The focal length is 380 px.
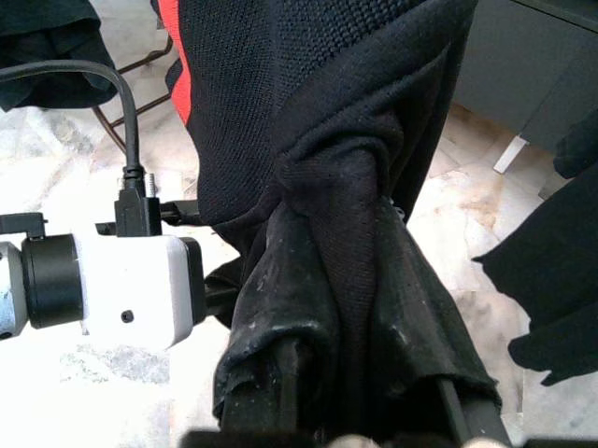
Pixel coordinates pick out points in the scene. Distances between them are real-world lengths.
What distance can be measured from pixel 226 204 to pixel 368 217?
87 millimetres

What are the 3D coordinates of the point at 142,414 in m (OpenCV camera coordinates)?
(-0.321, 0.397, 0.763)

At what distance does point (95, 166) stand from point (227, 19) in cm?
119.7

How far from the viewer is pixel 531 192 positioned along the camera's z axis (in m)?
1.165

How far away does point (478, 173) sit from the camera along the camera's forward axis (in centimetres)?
120.0

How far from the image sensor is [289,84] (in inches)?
2.59

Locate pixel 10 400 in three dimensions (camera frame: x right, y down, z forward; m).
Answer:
(-0.589, 0.367, 0.763)

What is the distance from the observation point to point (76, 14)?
54.5 cm

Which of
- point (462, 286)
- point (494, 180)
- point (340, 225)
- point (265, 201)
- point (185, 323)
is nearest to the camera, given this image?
point (340, 225)

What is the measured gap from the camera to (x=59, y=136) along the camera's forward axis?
1193 millimetres

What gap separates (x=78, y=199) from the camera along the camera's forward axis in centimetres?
104.5

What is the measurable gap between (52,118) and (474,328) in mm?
1421

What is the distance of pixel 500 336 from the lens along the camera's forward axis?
89.0 cm

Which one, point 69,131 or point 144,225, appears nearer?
point 144,225

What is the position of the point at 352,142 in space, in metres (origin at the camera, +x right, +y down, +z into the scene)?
(0.009, -0.013, 0.061)

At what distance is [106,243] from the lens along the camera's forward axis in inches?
6.89

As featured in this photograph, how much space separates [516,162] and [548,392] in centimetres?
72.8

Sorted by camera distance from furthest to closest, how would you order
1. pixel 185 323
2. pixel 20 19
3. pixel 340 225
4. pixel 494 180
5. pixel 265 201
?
pixel 494 180 > pixel 20 19 > pixel 185 323 > pixel 265 201 > pixel 340 225

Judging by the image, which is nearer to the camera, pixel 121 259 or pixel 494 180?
pixel 121 259

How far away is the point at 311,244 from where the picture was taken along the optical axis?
0.211ft

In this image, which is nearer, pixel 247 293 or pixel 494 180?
pixel 247 293

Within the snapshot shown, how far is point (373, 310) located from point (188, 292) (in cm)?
12.9
